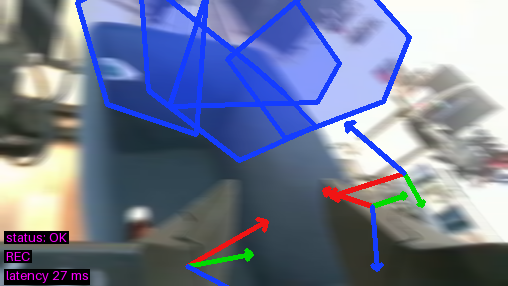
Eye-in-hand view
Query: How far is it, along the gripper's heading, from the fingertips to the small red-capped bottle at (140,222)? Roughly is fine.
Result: 22 centimeters
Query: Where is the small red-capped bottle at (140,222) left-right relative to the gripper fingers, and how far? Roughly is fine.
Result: left by 18 centimeters
